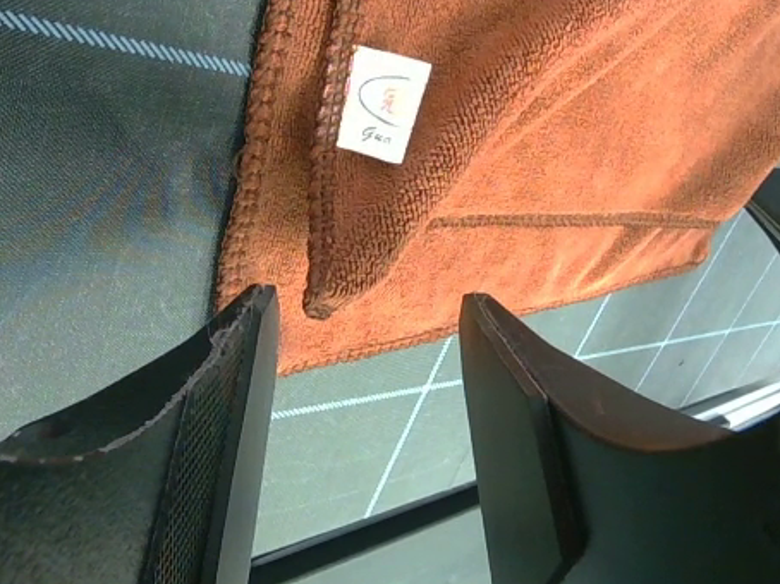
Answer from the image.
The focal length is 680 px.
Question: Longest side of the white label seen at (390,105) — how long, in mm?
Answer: roughly 24 millimeters

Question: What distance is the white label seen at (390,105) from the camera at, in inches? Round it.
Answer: roughly 6 inches

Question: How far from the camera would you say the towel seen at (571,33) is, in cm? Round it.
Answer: roughly 17 centimeters

